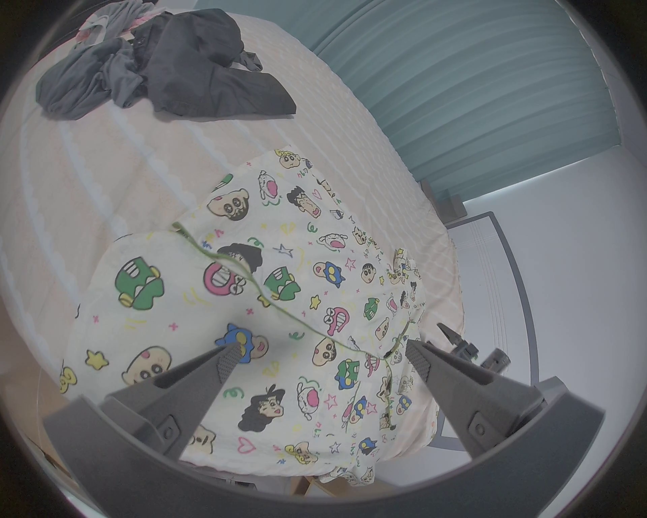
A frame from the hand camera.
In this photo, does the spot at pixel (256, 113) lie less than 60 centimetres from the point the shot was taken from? Yes
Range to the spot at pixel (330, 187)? Around 34.8 centimetres.
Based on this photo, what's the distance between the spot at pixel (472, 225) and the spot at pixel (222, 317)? Straight line: 158.0 centimetres.
